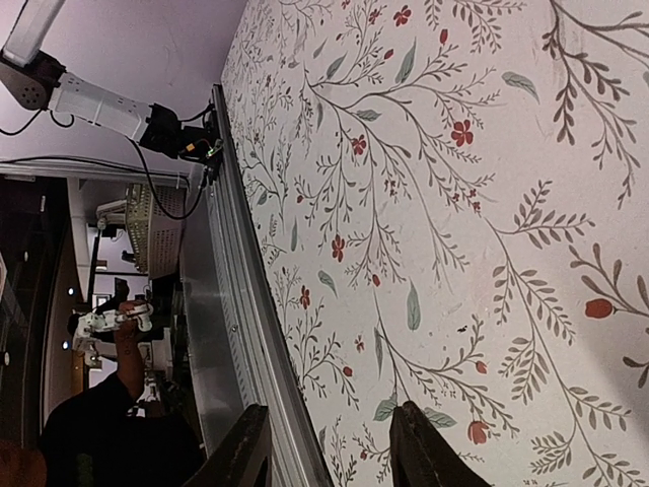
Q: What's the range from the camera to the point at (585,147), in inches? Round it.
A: roughly 4 in
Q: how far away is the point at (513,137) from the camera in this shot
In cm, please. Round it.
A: roughly 13 cm
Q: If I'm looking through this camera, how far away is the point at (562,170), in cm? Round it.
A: roughly 11 cm
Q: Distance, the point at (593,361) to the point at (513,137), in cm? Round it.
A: roughly 10 cm
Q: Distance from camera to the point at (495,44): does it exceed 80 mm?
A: yes
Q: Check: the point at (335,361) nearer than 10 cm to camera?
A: no
